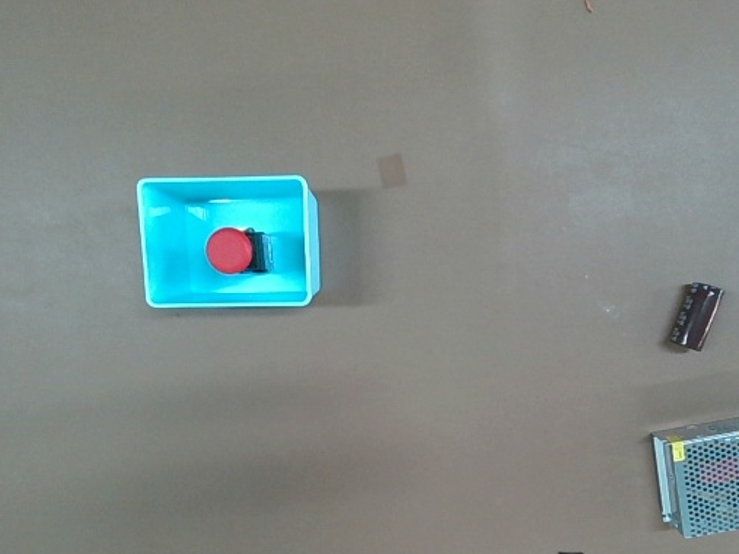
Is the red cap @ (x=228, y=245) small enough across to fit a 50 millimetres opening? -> Yep
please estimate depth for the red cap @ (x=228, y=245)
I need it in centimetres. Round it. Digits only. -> 47
